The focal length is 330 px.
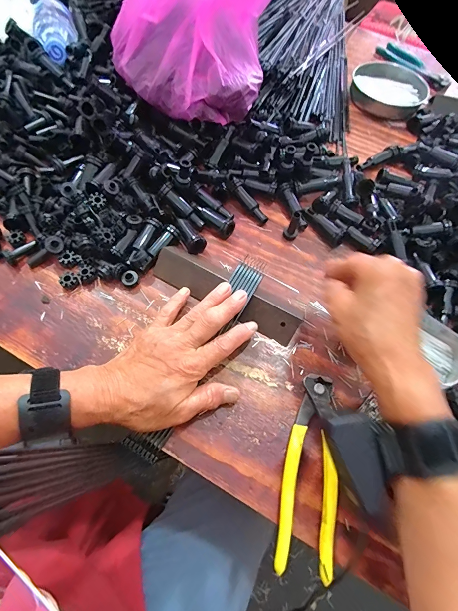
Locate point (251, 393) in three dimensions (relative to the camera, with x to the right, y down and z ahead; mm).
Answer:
(23, 90, 343)

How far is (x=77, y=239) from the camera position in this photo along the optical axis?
1.241 ft

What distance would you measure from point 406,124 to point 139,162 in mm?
451

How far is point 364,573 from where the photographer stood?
0.28 meters

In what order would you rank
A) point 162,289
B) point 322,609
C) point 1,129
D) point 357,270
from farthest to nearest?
1. point 322,609
2. point 1,129
3. point 162,289
4. point 357,270

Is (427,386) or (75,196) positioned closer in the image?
(427,386)

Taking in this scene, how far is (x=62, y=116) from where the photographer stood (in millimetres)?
461

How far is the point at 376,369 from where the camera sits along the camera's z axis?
250 millimetres

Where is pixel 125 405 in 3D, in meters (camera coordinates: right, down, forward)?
(-0.090, 0.086, 0.289)

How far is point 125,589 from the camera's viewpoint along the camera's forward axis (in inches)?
15.00

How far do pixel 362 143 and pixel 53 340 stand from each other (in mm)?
530

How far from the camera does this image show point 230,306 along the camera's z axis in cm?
34.0

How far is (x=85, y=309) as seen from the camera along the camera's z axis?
14.56 inches

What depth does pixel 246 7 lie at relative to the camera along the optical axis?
0.40 meters

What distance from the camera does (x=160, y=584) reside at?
0.38 metres

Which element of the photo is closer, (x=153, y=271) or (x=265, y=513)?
(x=265, y=513)

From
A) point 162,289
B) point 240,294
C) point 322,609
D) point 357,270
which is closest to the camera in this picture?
point 357,270

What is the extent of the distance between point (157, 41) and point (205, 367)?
419 mm

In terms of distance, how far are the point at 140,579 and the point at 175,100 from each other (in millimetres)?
589

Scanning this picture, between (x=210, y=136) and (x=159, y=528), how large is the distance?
0.53m

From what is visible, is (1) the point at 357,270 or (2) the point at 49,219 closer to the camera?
(1) the point at 357,270

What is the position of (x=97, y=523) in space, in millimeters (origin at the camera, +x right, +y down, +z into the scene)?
(-206, 341, 525)

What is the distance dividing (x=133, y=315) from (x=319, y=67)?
52.6 cm
